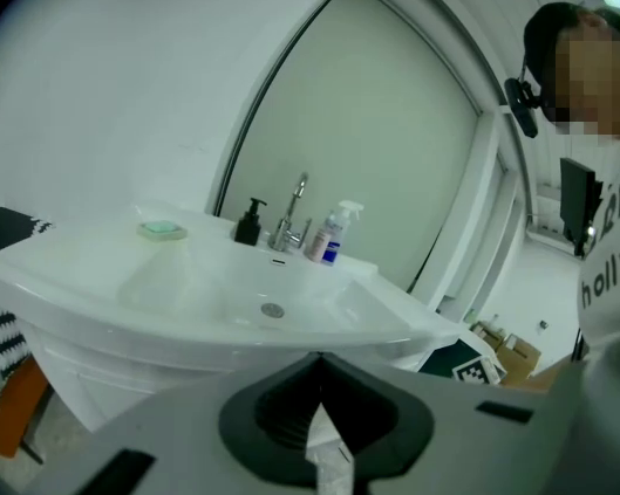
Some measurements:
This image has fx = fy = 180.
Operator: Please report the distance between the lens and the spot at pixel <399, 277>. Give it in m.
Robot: 1.319 m.
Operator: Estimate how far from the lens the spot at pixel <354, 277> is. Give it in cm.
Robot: 67.4 cm.
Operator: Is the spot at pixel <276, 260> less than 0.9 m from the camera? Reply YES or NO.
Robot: YES.
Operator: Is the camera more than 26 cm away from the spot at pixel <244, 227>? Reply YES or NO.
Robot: YES.
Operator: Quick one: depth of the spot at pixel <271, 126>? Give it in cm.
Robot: 69.1 cm.
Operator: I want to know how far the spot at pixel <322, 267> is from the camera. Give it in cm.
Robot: 62.3 cm.
